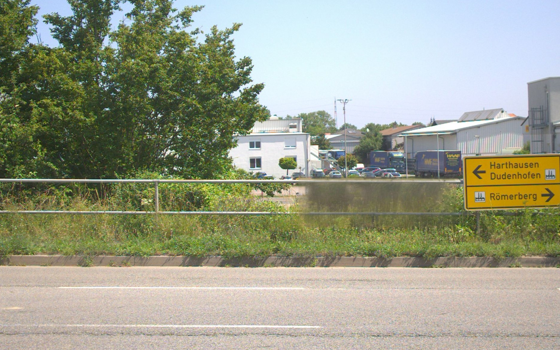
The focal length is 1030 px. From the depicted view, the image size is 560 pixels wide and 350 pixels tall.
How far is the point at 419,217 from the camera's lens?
19060 mm

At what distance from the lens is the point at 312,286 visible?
1301cm

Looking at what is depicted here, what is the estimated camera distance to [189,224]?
750 inches

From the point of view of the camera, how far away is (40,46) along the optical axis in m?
22.8

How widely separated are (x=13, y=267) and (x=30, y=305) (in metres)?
5.15

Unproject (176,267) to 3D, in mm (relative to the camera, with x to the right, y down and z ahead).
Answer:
(-1613, 1437, 16000)

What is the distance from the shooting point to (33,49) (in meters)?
22.3

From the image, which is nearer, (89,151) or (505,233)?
(505,233)

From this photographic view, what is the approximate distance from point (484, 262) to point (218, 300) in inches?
234

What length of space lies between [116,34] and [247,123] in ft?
12.5

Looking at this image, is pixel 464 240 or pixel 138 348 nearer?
pixel 138 348

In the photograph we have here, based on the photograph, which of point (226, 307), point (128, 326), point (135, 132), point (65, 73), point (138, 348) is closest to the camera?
point (138, 348)

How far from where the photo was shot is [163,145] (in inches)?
927

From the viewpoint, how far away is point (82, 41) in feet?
74.1

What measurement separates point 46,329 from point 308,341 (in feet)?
7.86

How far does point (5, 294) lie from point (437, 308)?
4.93 m

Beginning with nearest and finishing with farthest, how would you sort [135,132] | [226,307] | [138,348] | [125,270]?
[138,348]
[226,307]
[125,270]
[135,132]

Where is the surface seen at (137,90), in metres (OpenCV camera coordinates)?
(-2.94, -1.73, 21.11)

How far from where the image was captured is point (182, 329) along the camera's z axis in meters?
9.28

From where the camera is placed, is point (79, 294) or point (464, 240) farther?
point (464, 240)

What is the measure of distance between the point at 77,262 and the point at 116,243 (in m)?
0.69

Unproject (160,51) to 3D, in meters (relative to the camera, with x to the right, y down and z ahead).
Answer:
(-2.44, -2.49, 20.83)

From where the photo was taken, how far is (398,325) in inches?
379
